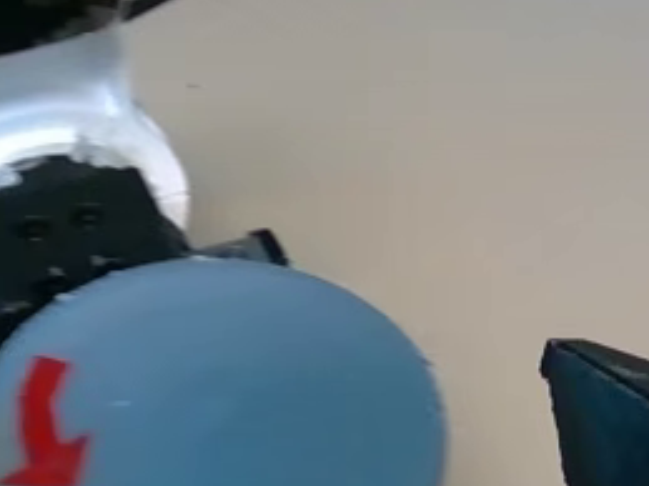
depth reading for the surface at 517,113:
0.512 m
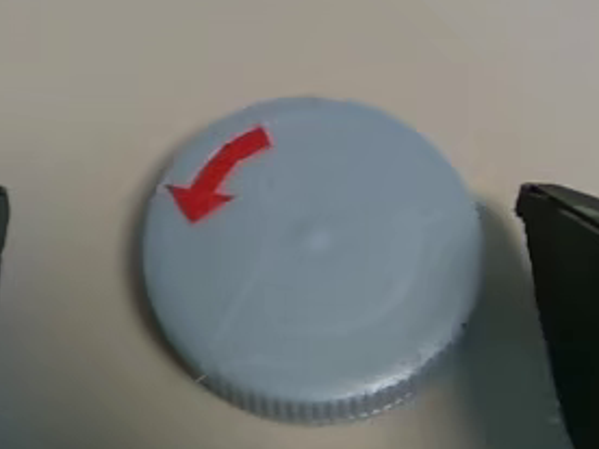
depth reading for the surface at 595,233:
0.107 m
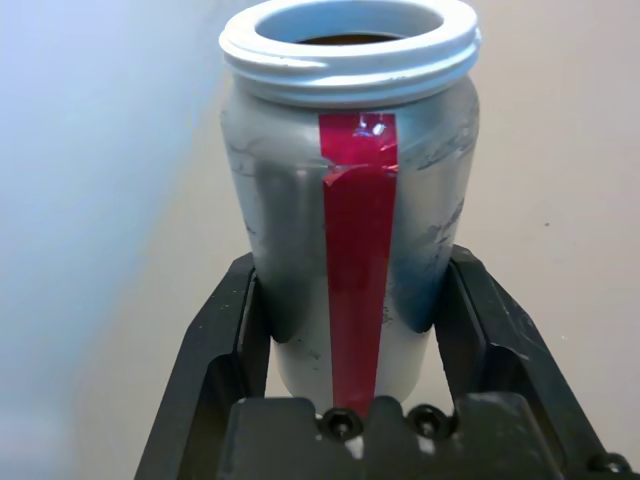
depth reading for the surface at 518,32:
0.277 m
